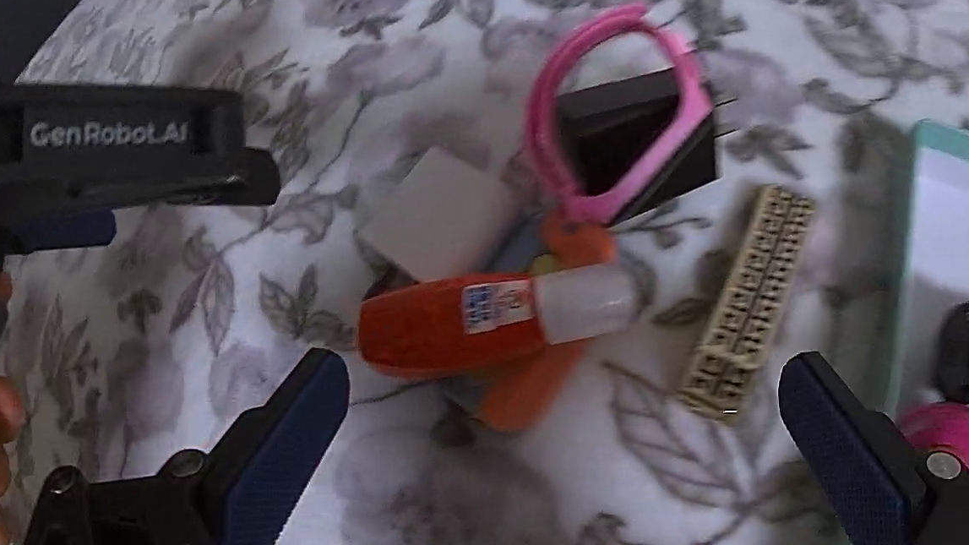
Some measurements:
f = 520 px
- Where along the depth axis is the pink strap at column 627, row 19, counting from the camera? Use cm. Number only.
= 15.1
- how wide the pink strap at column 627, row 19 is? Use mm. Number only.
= 60
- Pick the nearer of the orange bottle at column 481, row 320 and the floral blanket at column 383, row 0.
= orange bottle
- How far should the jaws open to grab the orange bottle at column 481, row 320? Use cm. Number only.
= 2.4
